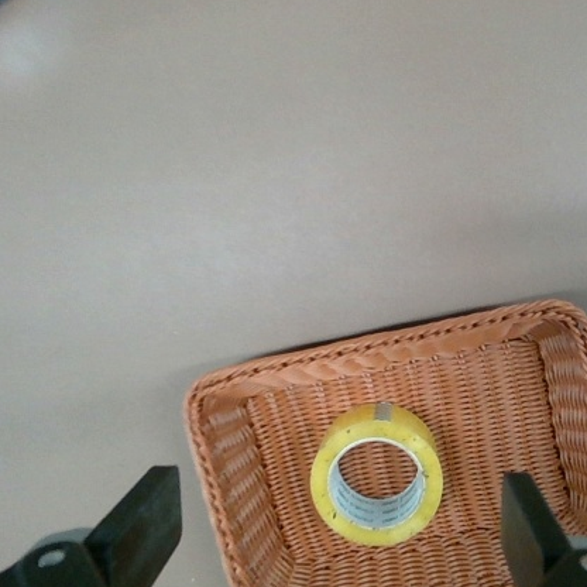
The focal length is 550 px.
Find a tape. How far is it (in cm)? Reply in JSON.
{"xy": [367, 521], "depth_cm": 47.5}
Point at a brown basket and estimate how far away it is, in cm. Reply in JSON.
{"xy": [505, 384], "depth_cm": 49.9}
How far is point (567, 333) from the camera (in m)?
0.446
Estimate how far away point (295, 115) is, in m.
0.490
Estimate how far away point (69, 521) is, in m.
0.539
